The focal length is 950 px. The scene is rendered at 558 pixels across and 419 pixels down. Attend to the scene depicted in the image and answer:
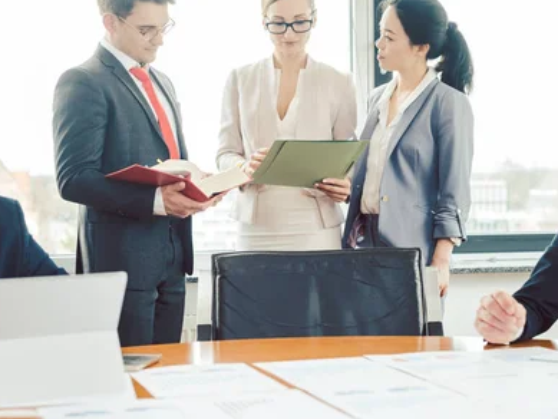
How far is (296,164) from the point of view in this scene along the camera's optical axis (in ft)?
9.23

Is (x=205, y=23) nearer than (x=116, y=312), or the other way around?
(x=116, y=312)

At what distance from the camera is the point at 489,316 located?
1944mm

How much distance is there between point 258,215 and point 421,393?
1.72 meters

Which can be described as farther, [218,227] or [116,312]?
[218,227]

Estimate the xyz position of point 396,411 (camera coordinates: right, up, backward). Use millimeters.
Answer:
(166, -285, -1339)

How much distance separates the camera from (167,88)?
301 cm

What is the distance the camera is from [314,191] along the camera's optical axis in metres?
3.12

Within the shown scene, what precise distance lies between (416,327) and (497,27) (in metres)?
2.47

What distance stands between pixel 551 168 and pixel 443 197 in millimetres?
1479

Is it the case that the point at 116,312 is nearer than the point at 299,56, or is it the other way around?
the point at 116,312

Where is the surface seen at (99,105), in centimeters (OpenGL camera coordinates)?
(-51, 30, -273)

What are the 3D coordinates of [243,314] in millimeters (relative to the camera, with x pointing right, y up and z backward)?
(-82, -243, -2194)

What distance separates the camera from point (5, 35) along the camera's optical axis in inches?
156

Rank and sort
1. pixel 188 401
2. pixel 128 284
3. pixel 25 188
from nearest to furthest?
1. pixel 188 401
2. pixel 128 284
3. pixel 25 188

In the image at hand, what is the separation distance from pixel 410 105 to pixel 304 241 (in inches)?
22.5

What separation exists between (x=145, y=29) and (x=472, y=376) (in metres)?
1.65

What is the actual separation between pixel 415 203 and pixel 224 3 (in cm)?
149

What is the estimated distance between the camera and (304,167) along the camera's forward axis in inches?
112

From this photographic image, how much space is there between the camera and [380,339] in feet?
6.68

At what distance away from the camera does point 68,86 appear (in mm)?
2748

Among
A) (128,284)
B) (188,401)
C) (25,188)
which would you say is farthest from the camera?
(25,188)

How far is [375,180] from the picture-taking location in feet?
10.3
